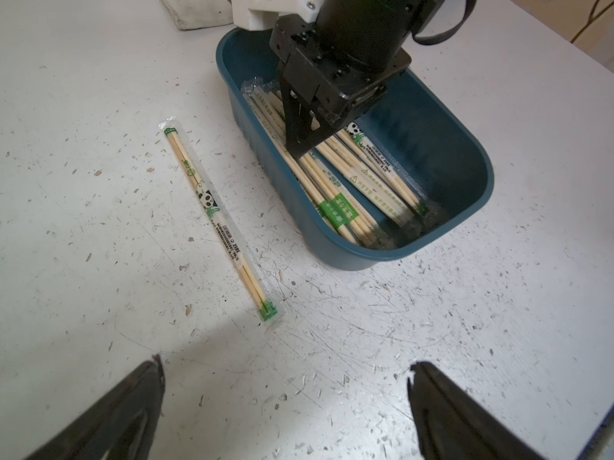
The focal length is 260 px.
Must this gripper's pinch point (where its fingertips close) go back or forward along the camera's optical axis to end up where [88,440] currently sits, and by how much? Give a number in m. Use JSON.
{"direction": "back", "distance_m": 0.038}

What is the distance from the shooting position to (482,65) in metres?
0.40

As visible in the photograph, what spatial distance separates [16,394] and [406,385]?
0.873 feet

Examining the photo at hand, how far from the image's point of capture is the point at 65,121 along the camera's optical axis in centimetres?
23.8

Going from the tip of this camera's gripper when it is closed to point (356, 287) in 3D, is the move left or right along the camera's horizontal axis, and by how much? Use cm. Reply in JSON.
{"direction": "right", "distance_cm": 4.8}

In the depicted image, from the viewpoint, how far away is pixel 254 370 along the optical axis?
7.24 inches

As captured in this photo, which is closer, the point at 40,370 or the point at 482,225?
the point at 40,370

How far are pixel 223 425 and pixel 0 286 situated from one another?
18.9 centimetres

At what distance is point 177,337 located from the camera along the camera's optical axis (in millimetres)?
182

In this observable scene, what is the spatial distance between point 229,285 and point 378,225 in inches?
5.62

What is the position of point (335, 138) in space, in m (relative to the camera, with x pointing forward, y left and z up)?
(0.284, -0.030, 0.093)

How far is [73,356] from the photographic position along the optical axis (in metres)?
0.17

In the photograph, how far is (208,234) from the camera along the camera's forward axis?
0.715ft

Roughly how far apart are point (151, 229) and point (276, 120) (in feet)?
0.53

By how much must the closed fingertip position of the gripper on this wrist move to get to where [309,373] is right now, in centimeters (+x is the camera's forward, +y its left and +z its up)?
(9.5, -0.8, -4.9)

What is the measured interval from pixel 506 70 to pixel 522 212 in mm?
241

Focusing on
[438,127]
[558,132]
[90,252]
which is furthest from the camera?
[558,132]

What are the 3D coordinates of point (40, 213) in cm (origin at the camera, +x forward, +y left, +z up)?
(19.9, 22.4, 1.3)

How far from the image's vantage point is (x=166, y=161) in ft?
0.79

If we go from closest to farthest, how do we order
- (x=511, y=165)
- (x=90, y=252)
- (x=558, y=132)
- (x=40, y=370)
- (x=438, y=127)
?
(x=40, y=370)
(x=90, y=252)
(x=438, y=127)
(x=511, y=165)
(x=558, y=132)

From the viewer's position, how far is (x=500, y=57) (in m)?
0.41

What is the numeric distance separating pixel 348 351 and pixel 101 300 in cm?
19.1

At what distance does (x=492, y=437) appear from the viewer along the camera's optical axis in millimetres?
65

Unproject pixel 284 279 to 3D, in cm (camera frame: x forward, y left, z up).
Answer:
(21.5, 2.0, -3.9)

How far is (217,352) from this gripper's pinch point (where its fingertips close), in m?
0.11

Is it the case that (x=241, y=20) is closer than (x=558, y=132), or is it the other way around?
(x=241, y=20)

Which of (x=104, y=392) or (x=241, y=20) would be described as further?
(x=241, y=20)
